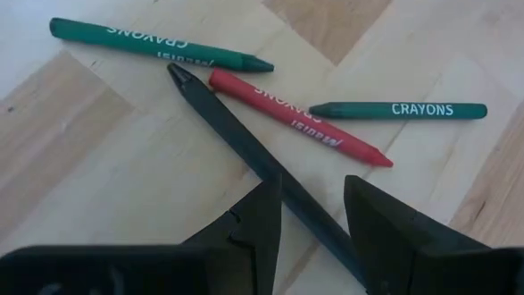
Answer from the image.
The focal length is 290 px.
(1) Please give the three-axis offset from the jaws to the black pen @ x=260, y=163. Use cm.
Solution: 2.1 left / 0.4 up / 1.1 forward
